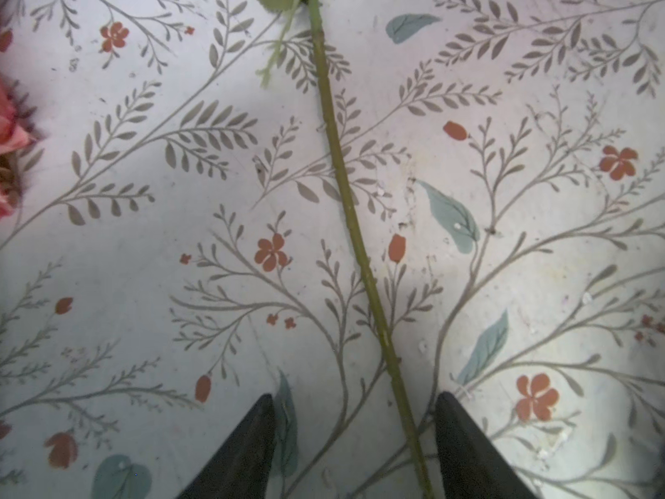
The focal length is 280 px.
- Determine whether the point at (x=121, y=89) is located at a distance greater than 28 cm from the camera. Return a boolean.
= false
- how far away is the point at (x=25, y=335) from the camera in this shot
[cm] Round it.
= 11
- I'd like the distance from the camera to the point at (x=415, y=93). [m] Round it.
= 0.11
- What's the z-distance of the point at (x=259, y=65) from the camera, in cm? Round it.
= 12
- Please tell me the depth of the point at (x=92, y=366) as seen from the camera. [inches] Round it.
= 4
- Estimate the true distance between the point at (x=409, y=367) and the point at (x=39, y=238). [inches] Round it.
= 6
